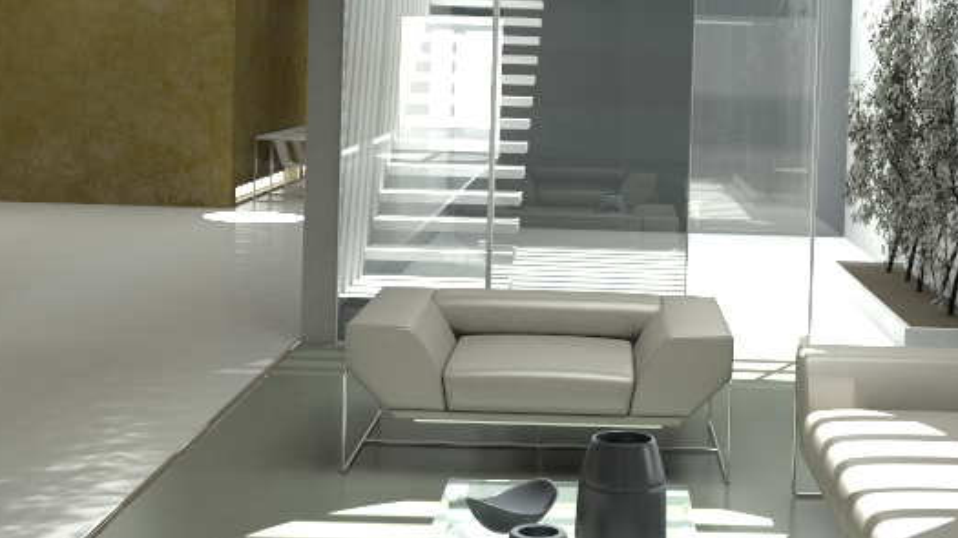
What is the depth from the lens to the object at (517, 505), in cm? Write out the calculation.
Edges: (473, 515), (557, 492)
Actual span across the line of sight ≈ 25.6 cm
Span in pixels = √((557 - 473)² + (515 - 492)²) = 87 px
Focal length ≈ 1620 px
Distance = focal length × actual span / span in pixels = 1620 × 25.6 / 87 = 476.7 cm
